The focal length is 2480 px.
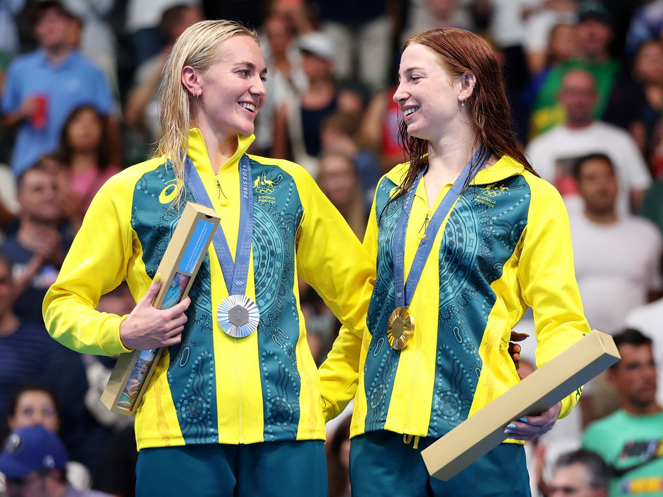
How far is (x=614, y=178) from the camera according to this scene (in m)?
15.7

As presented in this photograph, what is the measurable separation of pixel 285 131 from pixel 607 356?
12.5 m

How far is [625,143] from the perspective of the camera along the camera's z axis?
1767 centimetres

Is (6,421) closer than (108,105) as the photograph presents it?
Yes

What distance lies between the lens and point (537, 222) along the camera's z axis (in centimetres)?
711

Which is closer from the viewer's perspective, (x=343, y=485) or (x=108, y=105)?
(x=343, y=485)

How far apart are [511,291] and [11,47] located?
14.1 metres

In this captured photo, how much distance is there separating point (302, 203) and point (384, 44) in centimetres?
1427

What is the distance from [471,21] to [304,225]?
1481cm

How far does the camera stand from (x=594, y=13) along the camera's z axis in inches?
759

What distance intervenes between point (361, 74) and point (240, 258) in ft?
48.3

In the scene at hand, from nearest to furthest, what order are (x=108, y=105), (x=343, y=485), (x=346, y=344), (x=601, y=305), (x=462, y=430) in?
(x=462, y=430) → (x=346, y=344) → (x=343, y=485) → (x=601, y=305) → (x=108, y=105)

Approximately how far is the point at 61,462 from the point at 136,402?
4.61 m

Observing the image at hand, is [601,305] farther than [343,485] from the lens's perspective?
Yes

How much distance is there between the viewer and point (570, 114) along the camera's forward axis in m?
17.5

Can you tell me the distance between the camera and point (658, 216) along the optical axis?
1690 centimetres

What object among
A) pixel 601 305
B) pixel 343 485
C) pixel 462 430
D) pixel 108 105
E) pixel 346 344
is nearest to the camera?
pixel 462 430

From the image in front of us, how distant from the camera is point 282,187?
737 cm

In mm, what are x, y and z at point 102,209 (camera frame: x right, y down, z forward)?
(-658, -111, 7114)

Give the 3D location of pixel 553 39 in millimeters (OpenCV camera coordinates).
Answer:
(1741, -1645, 19517)

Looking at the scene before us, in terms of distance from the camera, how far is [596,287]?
50.5 ft

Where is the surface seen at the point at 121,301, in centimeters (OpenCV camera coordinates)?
(-118, 30, 1400)

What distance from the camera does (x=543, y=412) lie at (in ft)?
22.4
